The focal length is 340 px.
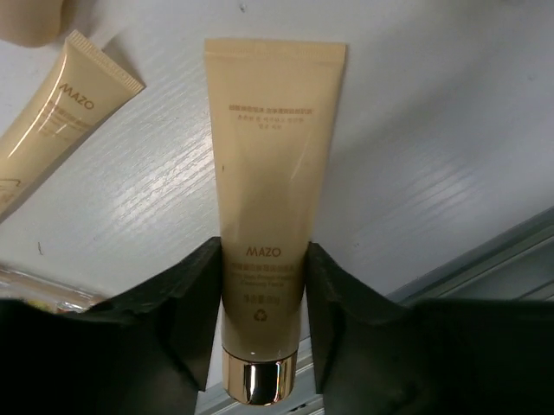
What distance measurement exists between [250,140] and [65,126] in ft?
0.25

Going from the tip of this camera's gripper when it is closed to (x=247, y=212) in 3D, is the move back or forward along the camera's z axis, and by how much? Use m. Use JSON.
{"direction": "back", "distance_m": 0.019}

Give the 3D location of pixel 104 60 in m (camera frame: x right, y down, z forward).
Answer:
(-0.067, -0.059, 0.131)

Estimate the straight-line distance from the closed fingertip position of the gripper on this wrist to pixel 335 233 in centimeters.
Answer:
3.3

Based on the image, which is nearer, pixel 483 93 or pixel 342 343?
pixel 342 343

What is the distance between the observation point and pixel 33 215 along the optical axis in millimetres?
163

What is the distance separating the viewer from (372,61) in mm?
134

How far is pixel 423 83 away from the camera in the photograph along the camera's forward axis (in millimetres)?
134

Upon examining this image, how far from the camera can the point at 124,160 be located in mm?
152

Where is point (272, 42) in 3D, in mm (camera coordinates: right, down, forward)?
(-2, -63, 127)

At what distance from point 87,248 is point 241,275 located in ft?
0.28

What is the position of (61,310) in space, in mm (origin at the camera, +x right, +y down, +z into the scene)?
(-109, 51, 171)

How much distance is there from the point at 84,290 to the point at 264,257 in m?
0.10

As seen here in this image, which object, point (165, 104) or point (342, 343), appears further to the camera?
point (165, 104)

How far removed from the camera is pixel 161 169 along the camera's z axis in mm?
152

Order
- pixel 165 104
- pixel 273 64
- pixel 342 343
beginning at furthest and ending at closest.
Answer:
1. pixel 165 104
2. pixel 273 64
3. pixel 342 343

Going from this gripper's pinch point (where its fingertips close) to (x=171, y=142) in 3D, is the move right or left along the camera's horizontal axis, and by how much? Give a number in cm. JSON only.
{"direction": "left", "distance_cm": 4.0}

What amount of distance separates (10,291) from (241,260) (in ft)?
0.43

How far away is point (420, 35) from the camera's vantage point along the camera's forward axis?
13.0 cm

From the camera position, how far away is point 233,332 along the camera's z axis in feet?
0.46

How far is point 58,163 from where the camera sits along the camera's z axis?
155 millimetres

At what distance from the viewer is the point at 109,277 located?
0.17 metres

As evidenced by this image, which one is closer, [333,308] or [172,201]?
[333,308]

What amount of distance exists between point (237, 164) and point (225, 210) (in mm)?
19

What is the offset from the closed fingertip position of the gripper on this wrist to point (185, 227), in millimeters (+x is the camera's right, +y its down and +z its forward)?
(-36, -9, 8)

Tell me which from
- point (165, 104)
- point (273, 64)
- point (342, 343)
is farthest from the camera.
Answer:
point (165, 104)

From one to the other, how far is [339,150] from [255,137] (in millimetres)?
38
